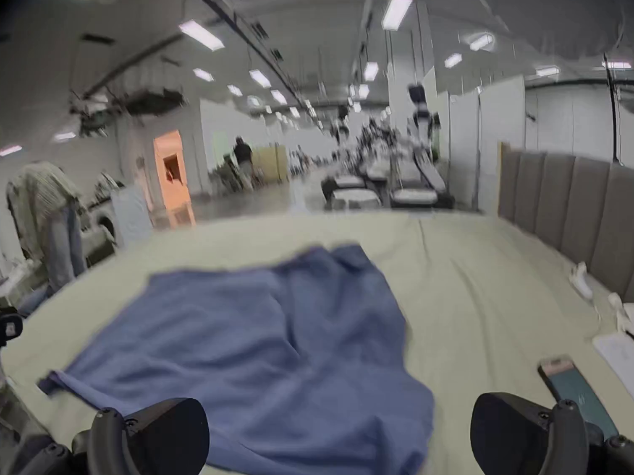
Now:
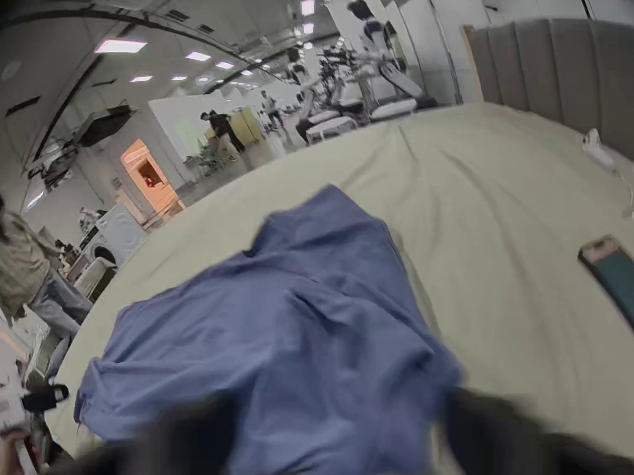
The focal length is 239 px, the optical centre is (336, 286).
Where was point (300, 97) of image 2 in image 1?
[335, 155]
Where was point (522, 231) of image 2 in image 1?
[498, 342]
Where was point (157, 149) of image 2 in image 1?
[189, 148]
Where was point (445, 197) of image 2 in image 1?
[446, 302]
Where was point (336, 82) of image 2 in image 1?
[370, 152]
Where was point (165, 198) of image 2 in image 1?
[177, 198]
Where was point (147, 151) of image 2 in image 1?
[180, 145]
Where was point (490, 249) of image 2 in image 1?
[471, 351]
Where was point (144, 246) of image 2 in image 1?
[154, 239]
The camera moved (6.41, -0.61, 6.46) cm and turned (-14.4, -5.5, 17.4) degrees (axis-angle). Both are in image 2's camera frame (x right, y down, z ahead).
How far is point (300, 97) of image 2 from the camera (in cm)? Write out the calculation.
Match in image 1: (335, 155)
Lens distortion: too large to triangulate
Estimated depth ≈ 297.3 cm
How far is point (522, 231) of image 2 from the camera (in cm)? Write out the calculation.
Match in image 1: (498, 342)
Lens distortion: too large to triangulate
Estimated depth ≈ 21.5 cm
